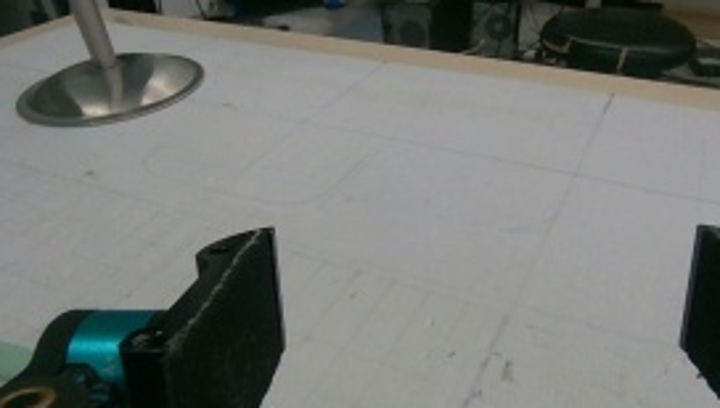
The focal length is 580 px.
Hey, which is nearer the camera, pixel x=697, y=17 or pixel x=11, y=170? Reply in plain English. It's pixel x=11, y=170.
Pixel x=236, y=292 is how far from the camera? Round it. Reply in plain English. Approximately 3 inches.
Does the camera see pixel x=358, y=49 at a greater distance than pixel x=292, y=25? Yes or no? No
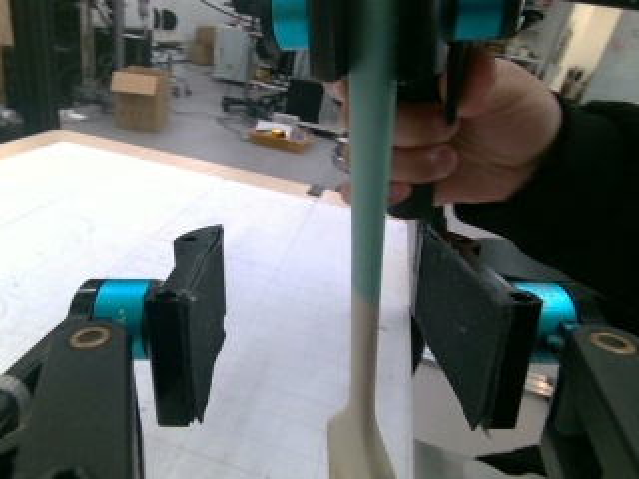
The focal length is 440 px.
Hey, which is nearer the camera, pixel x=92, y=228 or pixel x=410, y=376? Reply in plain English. It's pixel x=410, y=376.
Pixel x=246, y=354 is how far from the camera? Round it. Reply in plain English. Approximately 12 inches.
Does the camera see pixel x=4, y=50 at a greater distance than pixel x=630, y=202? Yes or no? Yes
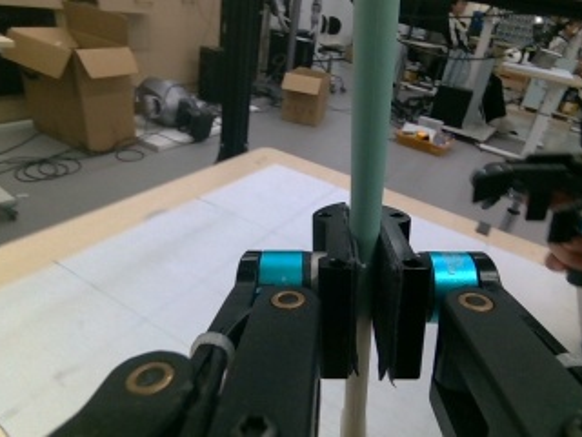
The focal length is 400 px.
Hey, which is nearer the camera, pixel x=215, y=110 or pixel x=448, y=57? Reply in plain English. It's pixel x=215, y=110.
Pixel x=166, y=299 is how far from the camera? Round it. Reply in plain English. Approximately 15 inches.
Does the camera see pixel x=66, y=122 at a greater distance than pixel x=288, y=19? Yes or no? No
